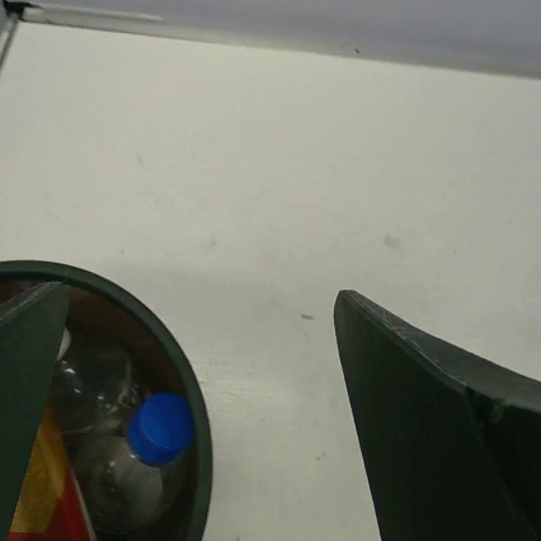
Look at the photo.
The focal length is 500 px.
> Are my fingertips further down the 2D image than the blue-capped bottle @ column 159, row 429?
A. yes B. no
B. no
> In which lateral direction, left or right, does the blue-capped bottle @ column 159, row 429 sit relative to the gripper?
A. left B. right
A. left
